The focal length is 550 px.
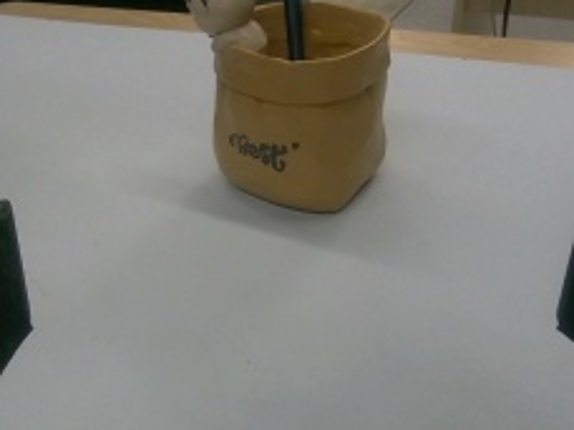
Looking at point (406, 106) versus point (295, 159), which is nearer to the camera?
point (295, 159)

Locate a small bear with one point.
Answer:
(225, 1)

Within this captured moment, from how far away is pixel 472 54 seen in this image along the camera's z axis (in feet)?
1.486

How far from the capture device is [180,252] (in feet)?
0.806

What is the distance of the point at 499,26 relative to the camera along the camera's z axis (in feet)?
4.839

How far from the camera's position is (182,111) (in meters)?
0.360

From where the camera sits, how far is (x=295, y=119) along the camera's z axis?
0.231m

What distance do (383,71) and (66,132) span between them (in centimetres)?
21.6

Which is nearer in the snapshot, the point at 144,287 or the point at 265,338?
the point at 265,338

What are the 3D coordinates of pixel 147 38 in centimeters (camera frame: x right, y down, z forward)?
(-12.3, -15.4, 47.7)

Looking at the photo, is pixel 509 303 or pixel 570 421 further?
pixel 509 303

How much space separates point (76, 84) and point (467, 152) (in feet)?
0.943

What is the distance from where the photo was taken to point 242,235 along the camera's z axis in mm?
254

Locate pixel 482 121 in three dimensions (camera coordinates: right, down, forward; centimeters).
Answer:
(11.1, -5.3, 32.3)

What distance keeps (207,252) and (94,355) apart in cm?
6.8

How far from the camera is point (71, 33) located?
50.4 centimetres

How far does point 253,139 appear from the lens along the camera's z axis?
0.810 ft

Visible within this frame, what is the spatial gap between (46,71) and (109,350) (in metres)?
0.313
